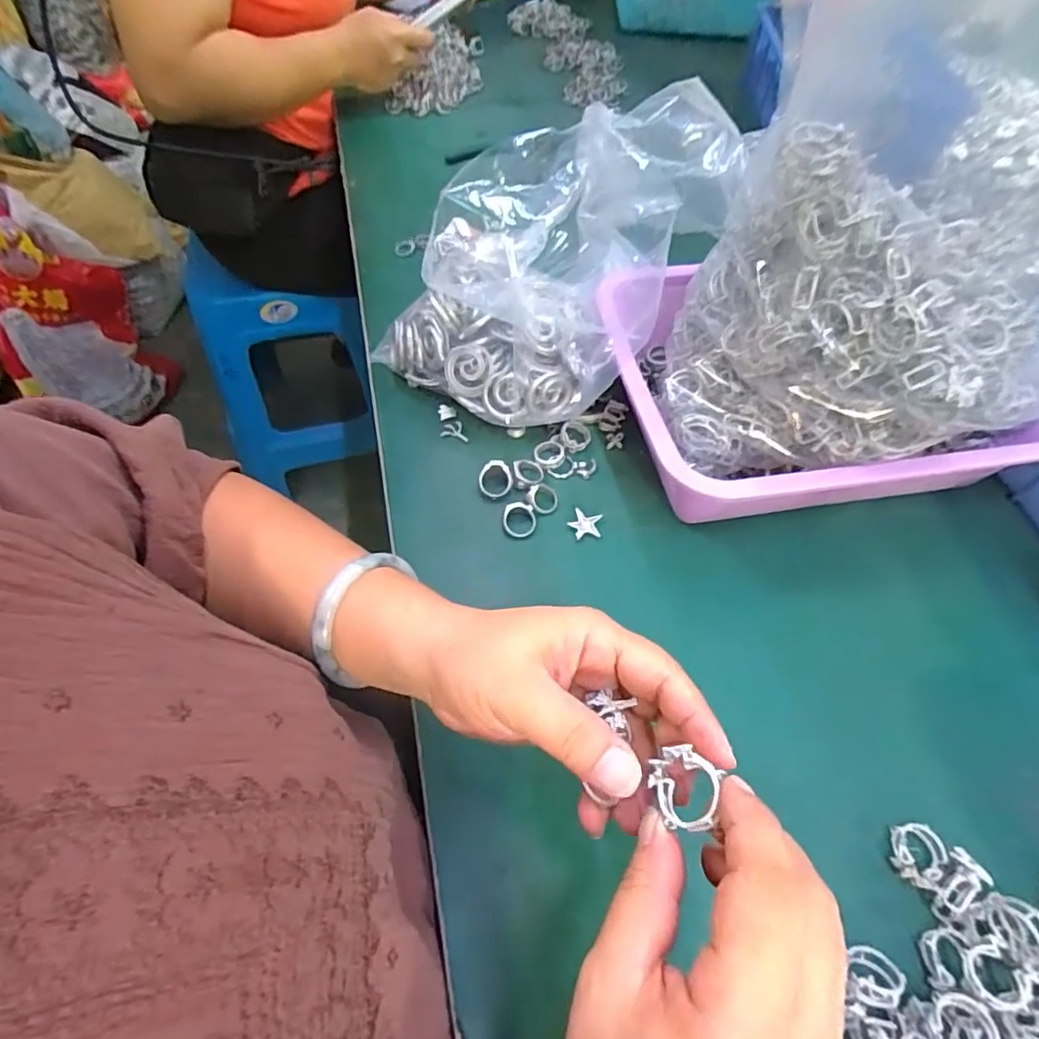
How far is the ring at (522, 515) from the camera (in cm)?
42.1
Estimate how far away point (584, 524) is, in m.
0.42
